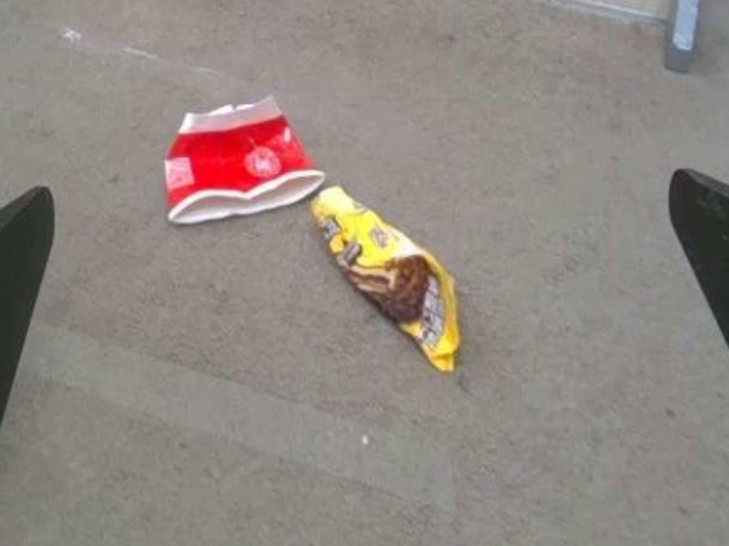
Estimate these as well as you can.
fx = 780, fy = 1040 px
Between the point at 280,90 and the point at 109,20, how far is it in mm? No need to be exact. Don't use digits. Answer: two hundred seventy-three millimetres
Is the point at 109,20 nearer the camera than the point at 646,4, or is it the reverse? Answer: the point at 109,20
Which is farther out, the point at 567,273 or the point at 280,90? Answer: the point at 280,90
How far from the camera would you say the point at 244,278 is in mm? No need to be exact. Don't use digits. Answer: seven hundred fifty-two millimetres
Give me the depth of the point at 87,264. Give it in mm. No need to be exact. Don't use digits. Answer: seven hundred twenty-nine millimetres
Checking: how far is the point at 130,285 from my camera right now in mm? No need to be exact. Don't use digits. Answer: seven hundred twenty-one millimetres
How far apart, point to point, are the point at 130,285 and the point at 567,273 in mm? No need to be exact. Don't use digits. Answer: four hundred thirty-nine millimetres
